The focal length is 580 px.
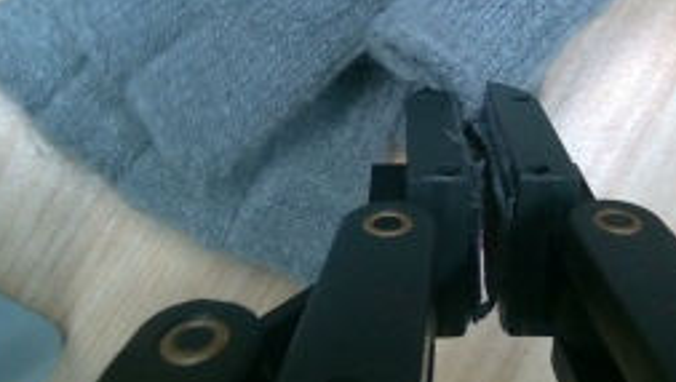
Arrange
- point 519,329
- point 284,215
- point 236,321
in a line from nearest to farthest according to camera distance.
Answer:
point 236,321 < point 519,329 < point 284,215

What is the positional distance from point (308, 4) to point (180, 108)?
0.034 m

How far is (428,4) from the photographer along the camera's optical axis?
11.1 centimetres

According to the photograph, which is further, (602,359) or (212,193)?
(212,193)

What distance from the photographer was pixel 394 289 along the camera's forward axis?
66 millimetres

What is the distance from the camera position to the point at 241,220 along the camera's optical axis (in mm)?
121

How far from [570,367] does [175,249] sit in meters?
0.089

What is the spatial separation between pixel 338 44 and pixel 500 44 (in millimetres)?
33

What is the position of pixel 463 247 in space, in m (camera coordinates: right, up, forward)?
(0.019, -0.008, 0.085)

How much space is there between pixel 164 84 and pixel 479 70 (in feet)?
0.217

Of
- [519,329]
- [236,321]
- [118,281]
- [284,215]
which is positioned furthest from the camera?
[118,281]

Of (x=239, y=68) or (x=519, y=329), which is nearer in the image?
(x=519, y=329)

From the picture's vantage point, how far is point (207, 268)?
5.29 inches

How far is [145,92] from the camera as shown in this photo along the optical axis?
12.9cm

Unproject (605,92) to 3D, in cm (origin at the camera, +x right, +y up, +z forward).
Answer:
(6.5, 2.4, 13.3)

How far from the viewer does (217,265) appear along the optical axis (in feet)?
0.433

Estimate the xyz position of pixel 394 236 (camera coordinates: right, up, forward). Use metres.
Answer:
(0.007, -0.006, 0.075)

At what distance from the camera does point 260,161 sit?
117 mm

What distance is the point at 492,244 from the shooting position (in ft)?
0.307

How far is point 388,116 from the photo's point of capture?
0.377ft

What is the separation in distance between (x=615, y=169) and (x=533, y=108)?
0.164 feet
